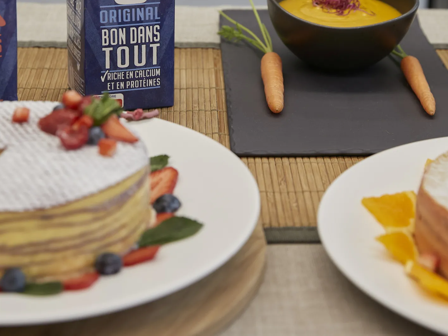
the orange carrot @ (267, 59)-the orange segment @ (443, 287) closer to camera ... The orange segment
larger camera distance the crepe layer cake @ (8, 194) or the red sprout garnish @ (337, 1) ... The red sprout garnish
